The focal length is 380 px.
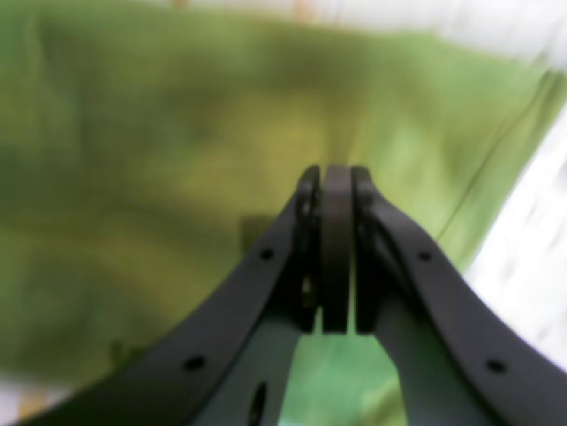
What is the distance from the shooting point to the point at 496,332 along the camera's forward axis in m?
0.058

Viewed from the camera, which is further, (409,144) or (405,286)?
(409,144)

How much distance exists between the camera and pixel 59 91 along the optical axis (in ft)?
0.522

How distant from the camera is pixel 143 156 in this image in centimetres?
16.2

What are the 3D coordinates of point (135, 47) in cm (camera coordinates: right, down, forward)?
(-5.3, -6.1, 15.4)

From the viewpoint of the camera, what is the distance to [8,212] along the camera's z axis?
16.8 cm

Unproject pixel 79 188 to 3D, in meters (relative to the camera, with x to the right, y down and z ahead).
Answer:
(-0.079, -0.009, 0.166)

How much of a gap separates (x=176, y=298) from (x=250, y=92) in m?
0.089

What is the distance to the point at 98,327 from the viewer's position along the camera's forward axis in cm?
17.2

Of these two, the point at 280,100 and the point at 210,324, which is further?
the point at 280,100

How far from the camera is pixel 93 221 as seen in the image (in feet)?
0.549

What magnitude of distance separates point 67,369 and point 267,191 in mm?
115

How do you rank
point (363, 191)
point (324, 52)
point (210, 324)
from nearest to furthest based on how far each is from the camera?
point (210, 324)
point (363, 191)
point (324, 52)

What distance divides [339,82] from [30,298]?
0.505 feet

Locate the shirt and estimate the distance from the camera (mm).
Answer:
(70, 172), 165 mm

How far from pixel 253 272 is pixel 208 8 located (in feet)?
0.395

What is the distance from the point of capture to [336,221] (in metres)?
0.092

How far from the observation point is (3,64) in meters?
0.158
